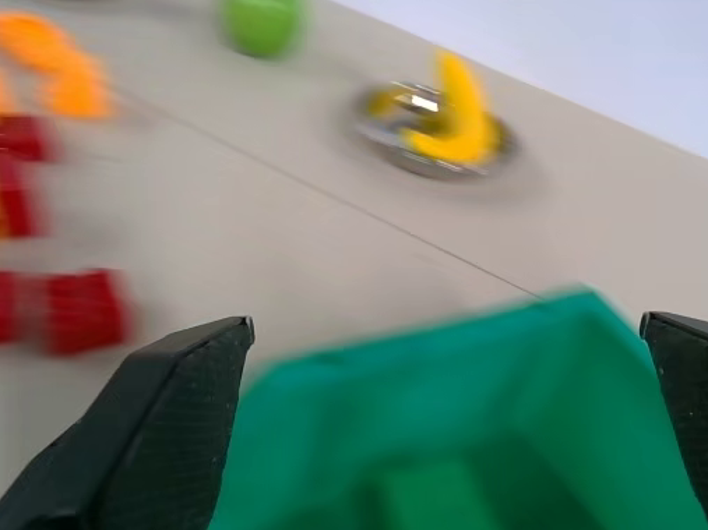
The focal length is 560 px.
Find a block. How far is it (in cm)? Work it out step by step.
Location: (84, 303)
Edges: (78, 273), (88, 351)
Span in pixels = √((88 - 78)² + (351 - 273)²) = 79 px
Actual span ≈ 3.5 cm
Distance from the camera = focal length × actual span / span in pixels = 560 × 3.5 / 79 = 24.8 cm
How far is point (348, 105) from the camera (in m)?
0.492
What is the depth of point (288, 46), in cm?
51.2
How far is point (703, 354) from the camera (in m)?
0.083
